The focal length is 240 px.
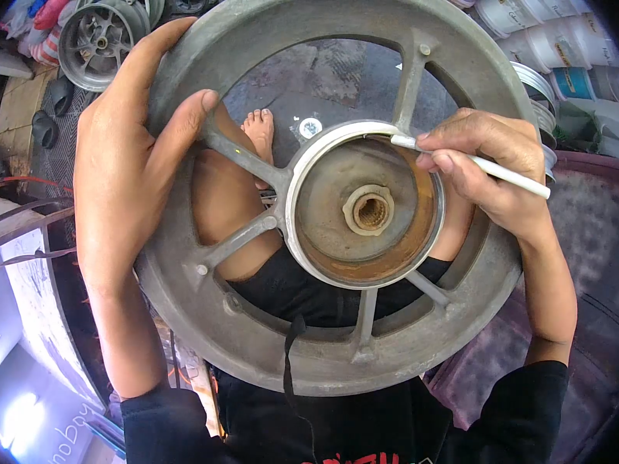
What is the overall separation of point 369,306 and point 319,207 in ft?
0.397

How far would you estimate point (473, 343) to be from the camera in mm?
772

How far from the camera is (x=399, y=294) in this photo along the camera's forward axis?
0.314 metres

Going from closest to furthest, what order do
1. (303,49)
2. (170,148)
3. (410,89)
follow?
(170,148) → (410,89) → (303,49)

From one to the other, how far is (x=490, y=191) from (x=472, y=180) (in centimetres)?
1.7

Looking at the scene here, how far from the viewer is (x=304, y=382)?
0.682ft

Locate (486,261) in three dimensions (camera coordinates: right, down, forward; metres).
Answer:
(0.206, 0.034, 0.220)

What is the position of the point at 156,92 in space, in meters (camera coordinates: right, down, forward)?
(-0.090, -0.082, 0.101)

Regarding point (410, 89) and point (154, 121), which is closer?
point (154, 121)

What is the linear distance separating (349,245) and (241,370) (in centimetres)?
16.7

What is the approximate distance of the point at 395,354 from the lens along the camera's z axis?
9.35 inches

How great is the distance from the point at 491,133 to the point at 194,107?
0.541ft

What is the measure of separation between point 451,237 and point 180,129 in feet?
1.039

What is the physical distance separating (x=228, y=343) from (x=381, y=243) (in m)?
0.187

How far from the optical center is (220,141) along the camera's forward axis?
160 millimetres

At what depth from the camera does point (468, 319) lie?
21.7 cm

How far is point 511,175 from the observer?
101 millimetres

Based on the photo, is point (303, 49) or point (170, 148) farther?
point (303, 49)

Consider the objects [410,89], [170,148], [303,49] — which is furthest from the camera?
[303,49]

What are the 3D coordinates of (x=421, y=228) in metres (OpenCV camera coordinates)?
(0.122, -0.004, 0.239)

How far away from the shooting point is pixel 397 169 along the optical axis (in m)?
0.223

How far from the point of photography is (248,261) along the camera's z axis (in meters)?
0.275
